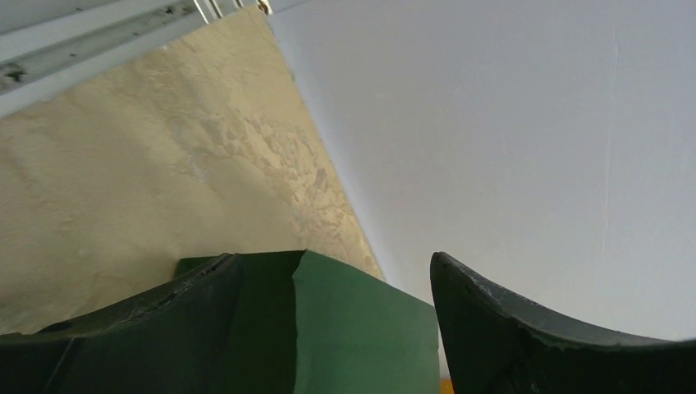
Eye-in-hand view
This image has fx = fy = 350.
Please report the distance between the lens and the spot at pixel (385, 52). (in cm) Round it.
29 cm
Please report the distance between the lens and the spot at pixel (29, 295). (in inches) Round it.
5 in
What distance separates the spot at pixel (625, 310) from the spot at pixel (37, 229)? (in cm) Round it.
50 cm
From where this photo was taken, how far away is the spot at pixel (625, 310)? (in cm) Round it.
39 cm
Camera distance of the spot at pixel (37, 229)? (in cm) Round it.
14 cm
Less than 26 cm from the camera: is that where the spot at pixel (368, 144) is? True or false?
false
